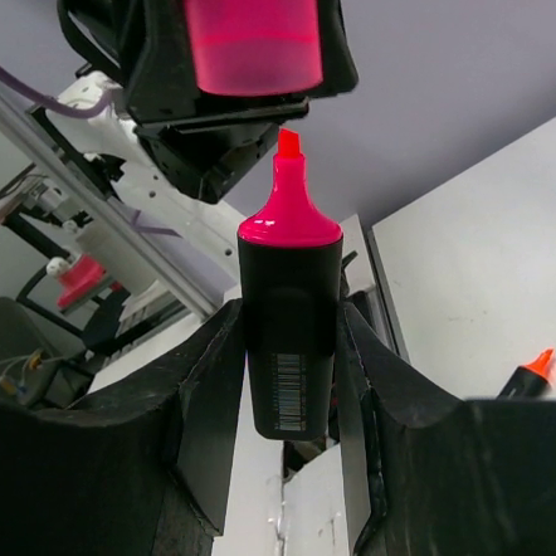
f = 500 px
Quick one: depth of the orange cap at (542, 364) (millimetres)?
401

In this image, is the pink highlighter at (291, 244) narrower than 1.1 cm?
Nope

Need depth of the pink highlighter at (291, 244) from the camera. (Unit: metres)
0.125

